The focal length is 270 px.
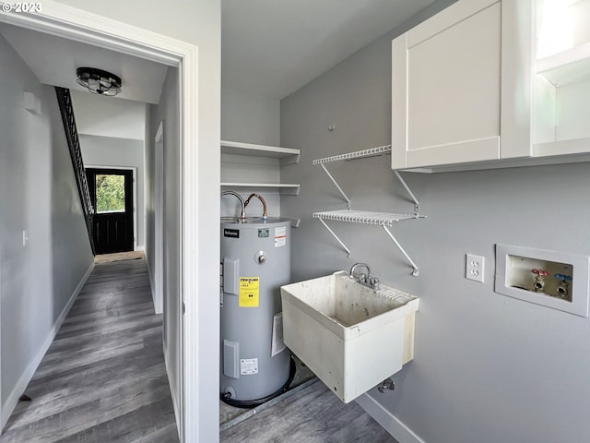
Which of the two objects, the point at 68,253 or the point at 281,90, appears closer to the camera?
the point at 281,90

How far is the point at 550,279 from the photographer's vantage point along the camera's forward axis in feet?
3.44

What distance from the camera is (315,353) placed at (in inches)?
55.1

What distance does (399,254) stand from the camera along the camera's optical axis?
157cm

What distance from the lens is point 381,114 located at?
5.39 ft

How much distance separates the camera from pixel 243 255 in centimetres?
178

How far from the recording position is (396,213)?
158cm

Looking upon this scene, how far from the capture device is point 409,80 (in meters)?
1.15

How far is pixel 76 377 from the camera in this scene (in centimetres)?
209

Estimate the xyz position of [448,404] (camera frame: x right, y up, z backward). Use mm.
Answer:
(779, -929, -1352)

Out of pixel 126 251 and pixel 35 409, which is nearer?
pixel 35 409

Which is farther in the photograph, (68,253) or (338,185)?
(68,253)

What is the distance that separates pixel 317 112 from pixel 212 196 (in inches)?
50.1

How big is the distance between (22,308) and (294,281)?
207 cm

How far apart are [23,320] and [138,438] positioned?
128 centimetres

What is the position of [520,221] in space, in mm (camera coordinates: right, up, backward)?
(923, -2, -1091)

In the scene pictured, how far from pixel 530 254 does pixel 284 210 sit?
6.08 ft

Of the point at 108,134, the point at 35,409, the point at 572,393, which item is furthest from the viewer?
the point at 108,134

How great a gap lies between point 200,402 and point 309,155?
1.84 m

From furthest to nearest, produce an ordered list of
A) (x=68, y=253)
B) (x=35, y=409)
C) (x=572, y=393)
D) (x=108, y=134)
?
1. (x=108, y=134)
2. (x=68, y=253)
3. (x=35, y=409)
4. (x=572, y=393)

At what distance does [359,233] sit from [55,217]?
3.04 meters

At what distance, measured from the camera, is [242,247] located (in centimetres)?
178

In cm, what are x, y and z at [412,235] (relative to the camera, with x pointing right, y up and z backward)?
(66, -8, -150)
